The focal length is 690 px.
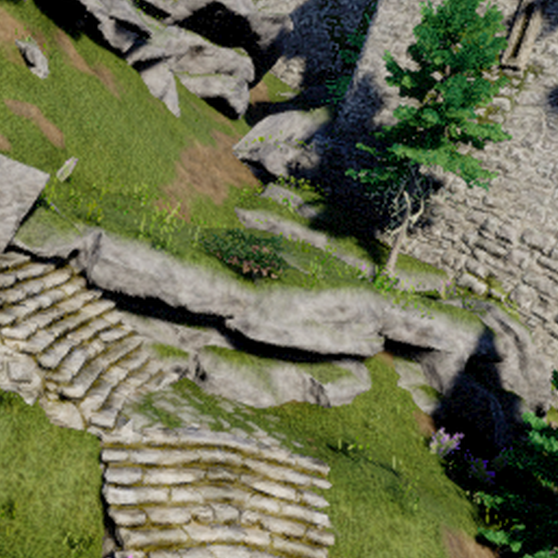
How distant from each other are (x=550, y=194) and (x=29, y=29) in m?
16.7

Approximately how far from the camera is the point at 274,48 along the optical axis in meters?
34.2

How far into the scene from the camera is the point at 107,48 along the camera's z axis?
2314 cm

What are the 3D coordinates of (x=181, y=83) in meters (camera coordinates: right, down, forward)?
(-4.34, -8.62, 29.44)

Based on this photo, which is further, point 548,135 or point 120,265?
point 548,135

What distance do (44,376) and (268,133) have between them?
1819cm

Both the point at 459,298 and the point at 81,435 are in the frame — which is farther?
the point at 459,298

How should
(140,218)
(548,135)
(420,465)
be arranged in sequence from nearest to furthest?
(420,465)
(140,218)
(548,135)

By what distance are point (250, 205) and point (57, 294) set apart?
10707 millimetres

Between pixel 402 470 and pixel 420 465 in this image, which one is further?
pixel 420 465

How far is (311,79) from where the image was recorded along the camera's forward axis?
138ft

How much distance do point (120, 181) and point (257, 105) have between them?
21.3 m

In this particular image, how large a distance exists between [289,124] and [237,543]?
19.1 m

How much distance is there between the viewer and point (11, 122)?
1607cm

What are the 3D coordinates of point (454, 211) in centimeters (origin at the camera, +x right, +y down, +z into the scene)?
(570, -234, 2340)

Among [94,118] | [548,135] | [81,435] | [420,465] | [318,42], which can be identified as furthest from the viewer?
[318,42]

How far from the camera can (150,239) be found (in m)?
15.0

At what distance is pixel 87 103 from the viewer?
19.8 metres

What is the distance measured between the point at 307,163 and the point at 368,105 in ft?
10.4

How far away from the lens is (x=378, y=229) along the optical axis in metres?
24.3

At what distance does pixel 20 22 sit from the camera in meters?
18.7

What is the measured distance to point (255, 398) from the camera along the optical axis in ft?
49.8

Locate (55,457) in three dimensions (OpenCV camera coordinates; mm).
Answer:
(-3575, 2766, 11014)
